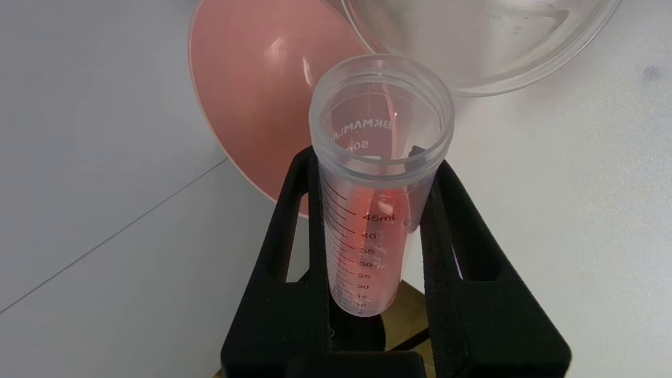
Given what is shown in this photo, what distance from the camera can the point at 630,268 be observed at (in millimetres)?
238

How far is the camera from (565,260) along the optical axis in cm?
26.1

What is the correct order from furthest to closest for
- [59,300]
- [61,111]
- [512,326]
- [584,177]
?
[59,300], [61,111], [584,177], [512,326]

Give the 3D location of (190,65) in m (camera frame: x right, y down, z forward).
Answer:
(-0.091, -0.078, 0.247)

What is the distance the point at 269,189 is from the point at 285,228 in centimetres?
18.5

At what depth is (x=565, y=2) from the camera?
180 mm

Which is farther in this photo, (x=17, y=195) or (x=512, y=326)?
(x=17, y=195)

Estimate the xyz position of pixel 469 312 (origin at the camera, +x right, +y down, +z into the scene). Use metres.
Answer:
(0.024, 0.022, 0.072)

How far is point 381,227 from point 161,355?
0.537 metres

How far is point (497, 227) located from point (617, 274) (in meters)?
0.074

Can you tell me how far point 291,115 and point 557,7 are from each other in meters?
0.179

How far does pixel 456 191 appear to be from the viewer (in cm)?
10.2

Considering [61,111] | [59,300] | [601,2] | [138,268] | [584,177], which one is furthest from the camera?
[138,268]

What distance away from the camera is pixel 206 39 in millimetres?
239

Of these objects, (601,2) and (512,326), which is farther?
(601,2)

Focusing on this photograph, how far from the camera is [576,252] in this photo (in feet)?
0.831

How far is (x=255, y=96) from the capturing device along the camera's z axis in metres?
0.281

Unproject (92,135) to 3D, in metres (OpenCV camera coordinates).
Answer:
(-0.179, -0.040, 0.290)

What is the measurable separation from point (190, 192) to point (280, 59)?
0.686 feet

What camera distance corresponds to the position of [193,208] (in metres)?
0.436

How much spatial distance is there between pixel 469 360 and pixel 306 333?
0.089ft

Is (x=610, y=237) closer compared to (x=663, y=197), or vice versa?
(x=663, y=197)

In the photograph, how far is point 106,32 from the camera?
25.7 cm
